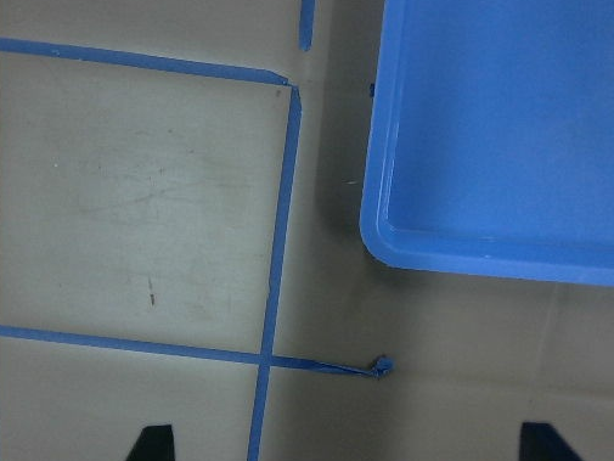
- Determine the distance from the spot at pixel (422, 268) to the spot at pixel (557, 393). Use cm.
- I'd say 18.8 cm.
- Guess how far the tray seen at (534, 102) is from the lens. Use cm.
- The camera is 43.8 cm from the tray seen at (534, 102).
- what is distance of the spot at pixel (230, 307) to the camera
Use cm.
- The depth is 48.4 cm.
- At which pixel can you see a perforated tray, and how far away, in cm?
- The camera can't see the perforated tray from here.
